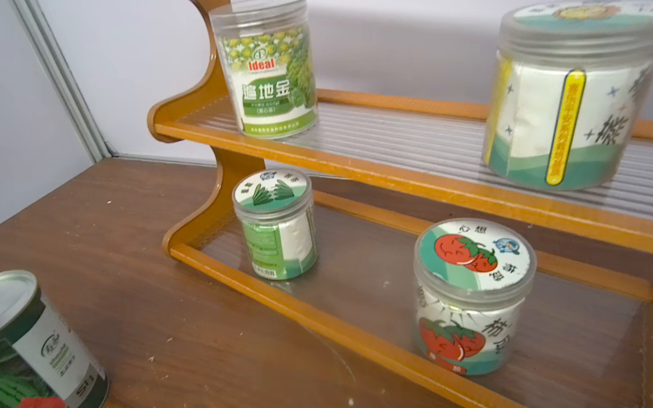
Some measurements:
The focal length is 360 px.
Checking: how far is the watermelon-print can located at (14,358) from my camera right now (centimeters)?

23.6

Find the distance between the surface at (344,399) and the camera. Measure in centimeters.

30.3

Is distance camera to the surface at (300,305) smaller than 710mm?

Yep

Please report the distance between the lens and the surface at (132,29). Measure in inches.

24.4

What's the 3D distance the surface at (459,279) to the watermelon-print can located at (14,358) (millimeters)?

318

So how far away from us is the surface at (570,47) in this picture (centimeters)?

20.2

